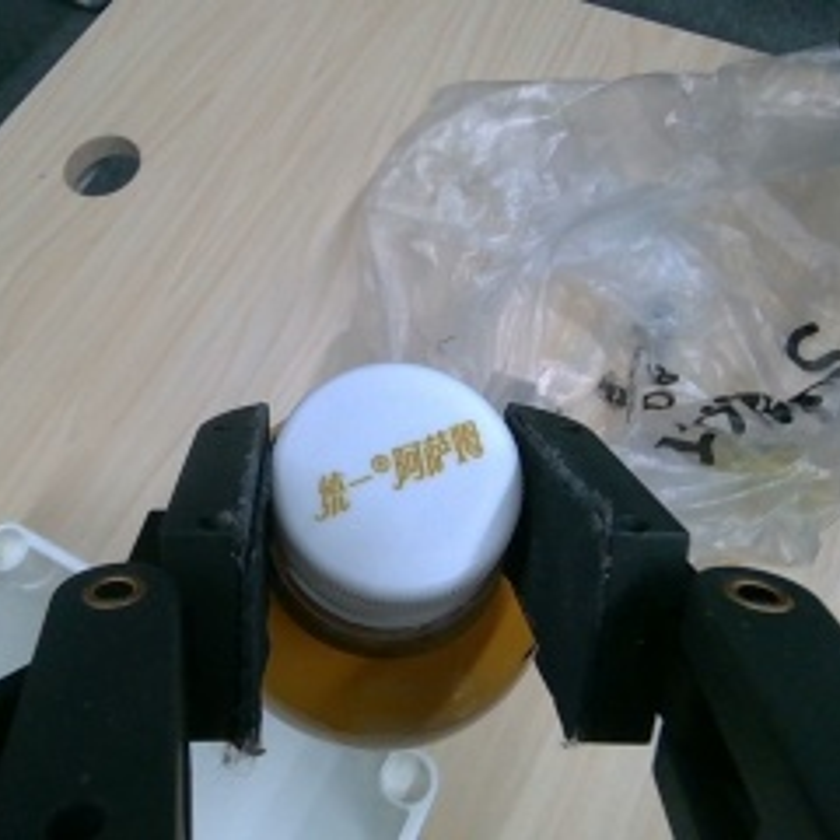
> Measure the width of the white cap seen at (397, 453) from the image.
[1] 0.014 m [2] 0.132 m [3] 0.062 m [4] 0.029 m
4
